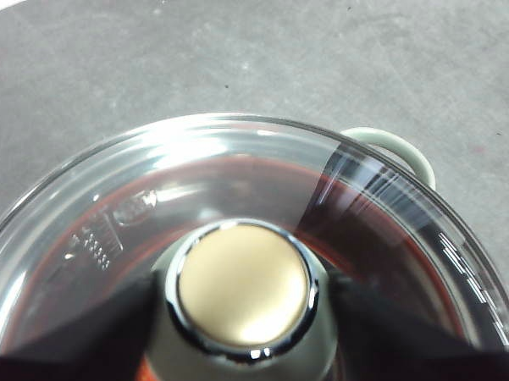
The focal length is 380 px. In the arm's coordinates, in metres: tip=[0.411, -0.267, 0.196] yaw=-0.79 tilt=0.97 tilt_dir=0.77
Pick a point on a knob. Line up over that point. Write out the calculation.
Knob: pixel (243, 289)
Going straight down, the gripper lands at: (244, 281)
Gap right in the image ≈ -0.001 m
Gap up in the image ≈ -0.009 m
Image right, in the arm's axes = (cos(yaw), sin(yaw)) = (cos(-0.79), sin(-0.79)) = (0.704, -0.710)
Image up, in the arm's axes = (-sin(yaw), cos(yaw)) = (0.710, 0.704)
Move = gap right × image right + gap up × image up = -0.001 × (0.704, -0.710) + (-0.009) × (0.710, 0.704) = (-0.007, -0.006) m
New position = tip + move = (0.411, -0.267) + (-0.007, -0.006) = (0.404, -0.273) m
Distance to move = √((-0.007)² + (-0.006)²) = 0.009 m
Lined up before moving (within 0.02 m)? 0.009 < 0.02, so yes
